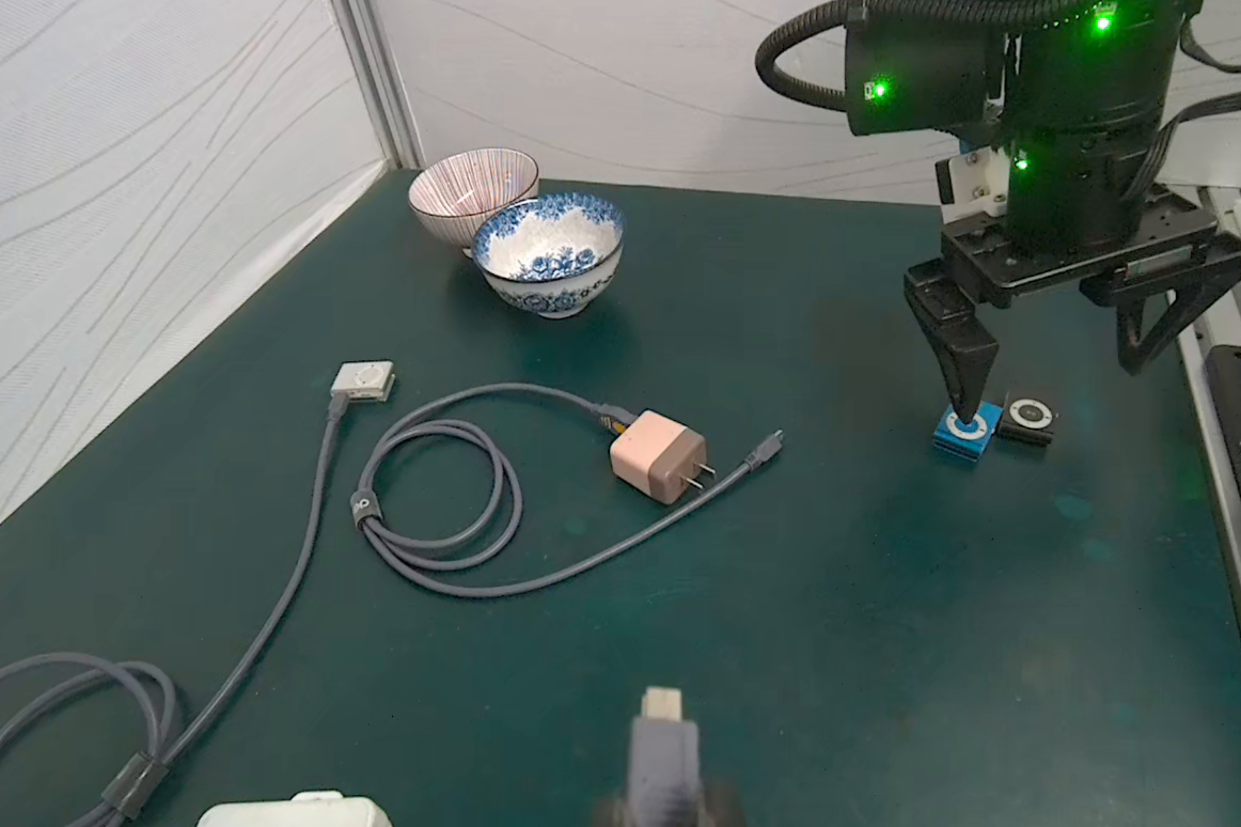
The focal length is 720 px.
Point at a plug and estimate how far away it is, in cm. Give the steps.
Position in the image: (658, 451)
Edge pixels: (622, 434), (695, 478)
Apparent size = √((695 − 622)² + (478 − 434)²) = 85 px
Actual size ≈ 5.1 cm
Distance = focal length × actual size / apparent size = 720 × 5.1 / 85 = 43.2 cm
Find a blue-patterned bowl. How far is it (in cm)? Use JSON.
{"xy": [545, 251], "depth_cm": 59.3}
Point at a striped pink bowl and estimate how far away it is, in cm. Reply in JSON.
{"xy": [481, 180], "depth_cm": 65.1}
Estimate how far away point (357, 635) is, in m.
0.396
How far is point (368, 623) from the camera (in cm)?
39.9
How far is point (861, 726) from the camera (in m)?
0.330
